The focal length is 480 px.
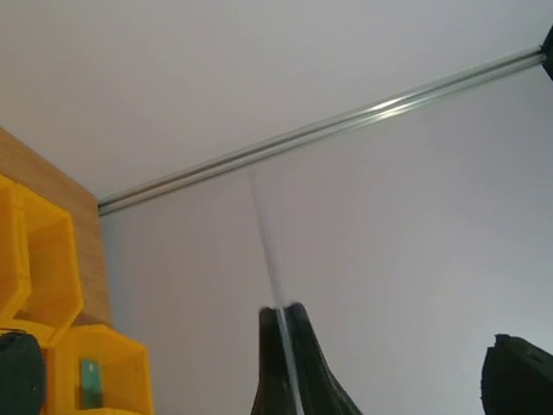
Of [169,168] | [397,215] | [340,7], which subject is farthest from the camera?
[169,168]

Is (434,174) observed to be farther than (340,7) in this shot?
Yes

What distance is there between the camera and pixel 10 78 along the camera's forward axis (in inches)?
24.82

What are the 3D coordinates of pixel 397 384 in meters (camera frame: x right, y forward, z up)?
(0.194, 0.778, -0.284)

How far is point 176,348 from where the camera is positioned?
0.857 m

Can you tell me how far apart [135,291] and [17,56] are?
1.565ft

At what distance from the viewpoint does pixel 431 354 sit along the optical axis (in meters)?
0.784

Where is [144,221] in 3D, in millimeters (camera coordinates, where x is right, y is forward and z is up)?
(-268, 959, -28)

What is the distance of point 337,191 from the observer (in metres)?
0.915

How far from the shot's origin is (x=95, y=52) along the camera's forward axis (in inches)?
24.96

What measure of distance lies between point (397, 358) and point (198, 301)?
1.190 feet

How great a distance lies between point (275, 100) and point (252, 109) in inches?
1.77

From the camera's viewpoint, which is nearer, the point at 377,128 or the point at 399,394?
the point at 399,394

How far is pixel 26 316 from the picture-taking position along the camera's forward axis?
2.021ft

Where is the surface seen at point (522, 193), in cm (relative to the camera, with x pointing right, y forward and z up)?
(43.3, 84.9, 2.5)

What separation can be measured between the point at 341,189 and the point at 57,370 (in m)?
0.567

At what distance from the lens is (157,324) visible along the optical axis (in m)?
0.878

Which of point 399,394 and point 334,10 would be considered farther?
point 399,394

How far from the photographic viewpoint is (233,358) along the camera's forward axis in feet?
2.740

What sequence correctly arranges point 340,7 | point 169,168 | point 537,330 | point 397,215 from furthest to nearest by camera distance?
point 169,168
point 397,215
point 537,330
point 340,7

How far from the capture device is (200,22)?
63.8cm

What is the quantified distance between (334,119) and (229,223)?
0.957 feet

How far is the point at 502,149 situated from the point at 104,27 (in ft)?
2.333
